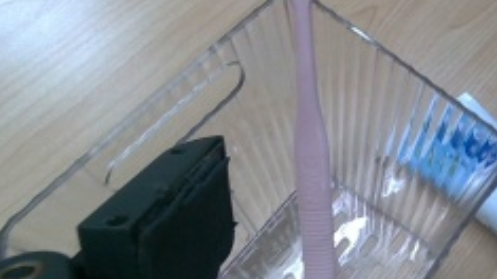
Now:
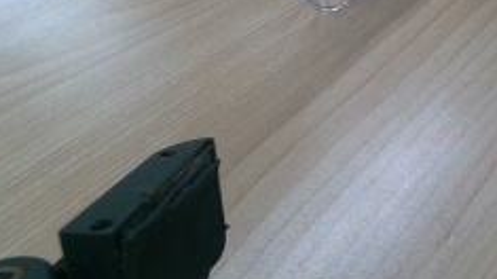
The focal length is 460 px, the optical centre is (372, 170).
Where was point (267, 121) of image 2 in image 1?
out of view
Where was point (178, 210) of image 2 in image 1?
on the gripper
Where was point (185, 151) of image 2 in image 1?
on the gripper
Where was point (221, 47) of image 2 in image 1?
out of view
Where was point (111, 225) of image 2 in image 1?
on the gripper
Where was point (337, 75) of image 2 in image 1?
out of view
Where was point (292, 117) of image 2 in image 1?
out of view
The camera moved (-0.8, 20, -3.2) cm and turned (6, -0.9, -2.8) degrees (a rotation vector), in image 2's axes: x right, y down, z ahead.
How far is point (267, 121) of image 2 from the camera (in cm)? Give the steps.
Same point in image 1: out of view, so can't triangulate
Depth ≈ 18.0 cm
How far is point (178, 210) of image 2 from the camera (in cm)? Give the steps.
Same point in image 1: it moves with the camera, so can't triangulate
Depth ≈ 8.1 cm
